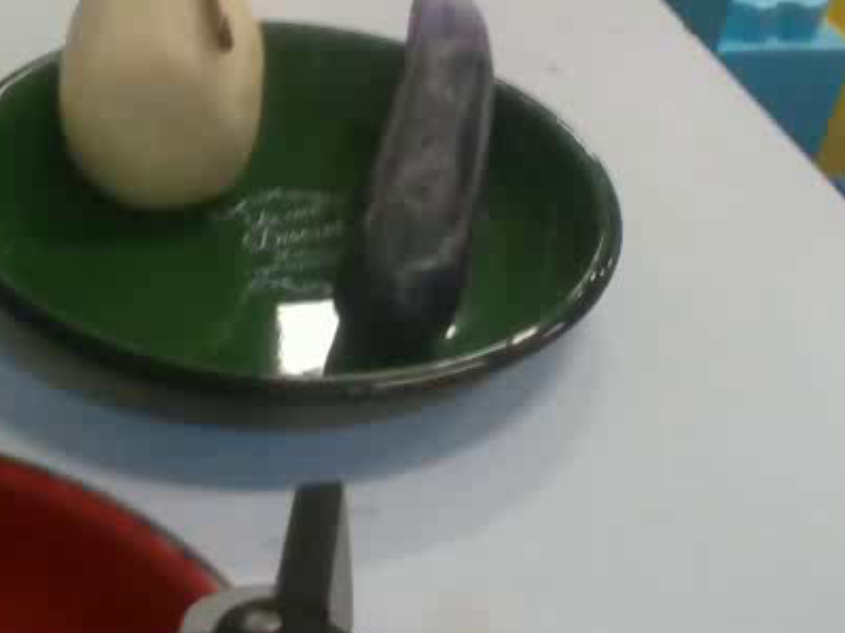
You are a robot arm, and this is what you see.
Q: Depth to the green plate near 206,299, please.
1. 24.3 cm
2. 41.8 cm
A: 2
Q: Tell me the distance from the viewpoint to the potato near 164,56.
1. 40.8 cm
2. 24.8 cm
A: 1
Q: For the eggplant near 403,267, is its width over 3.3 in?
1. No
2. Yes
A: 1
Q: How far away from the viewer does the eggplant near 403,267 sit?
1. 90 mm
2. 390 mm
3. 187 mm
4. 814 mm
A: 2
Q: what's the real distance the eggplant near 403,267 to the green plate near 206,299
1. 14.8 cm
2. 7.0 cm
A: 2
